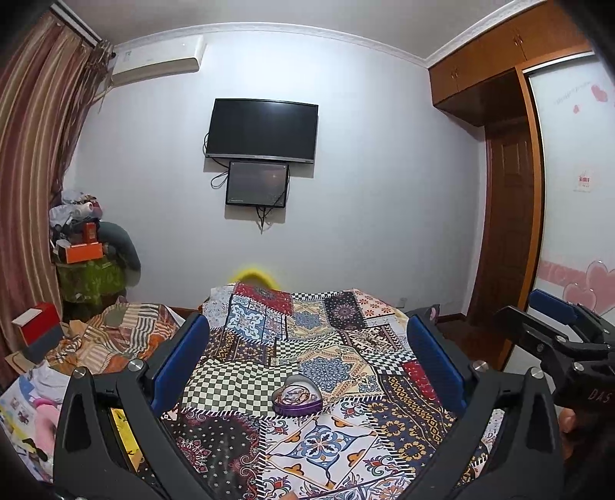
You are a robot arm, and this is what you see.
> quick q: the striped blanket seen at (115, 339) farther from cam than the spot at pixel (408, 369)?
Yes.
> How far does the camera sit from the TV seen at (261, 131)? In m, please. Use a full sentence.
The depth of the TV seen at (261, 131) is 1.407 m.
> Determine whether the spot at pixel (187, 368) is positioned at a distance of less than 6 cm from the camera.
No.
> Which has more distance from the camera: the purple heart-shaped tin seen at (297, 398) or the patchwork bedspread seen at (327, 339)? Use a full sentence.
For the patchwork bedspread seen at (327, 339) versus the purple heart-shaped tin seen at (297, 398), the deeper object is the patchwork bedspread.
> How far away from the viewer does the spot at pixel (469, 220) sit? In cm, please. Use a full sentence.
The spot at pixel (469, 220) lies at roughly 188.0 cm from the camera.
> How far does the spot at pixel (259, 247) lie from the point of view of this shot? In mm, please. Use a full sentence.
From the lens, the spot at pixel (259, 247) is about 1607 mm away.
